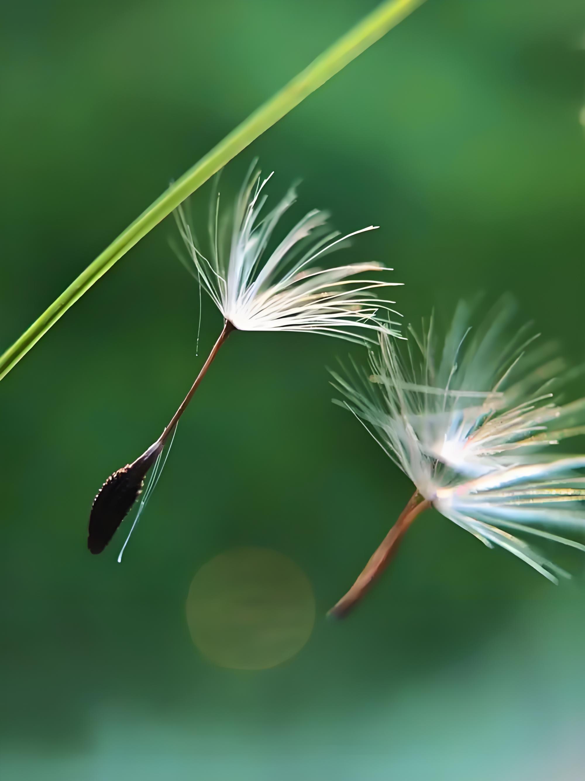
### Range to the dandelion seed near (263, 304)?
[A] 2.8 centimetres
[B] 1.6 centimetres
A

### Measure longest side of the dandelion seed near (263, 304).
1.4 centimetres

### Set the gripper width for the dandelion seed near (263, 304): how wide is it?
0.8 centimetres

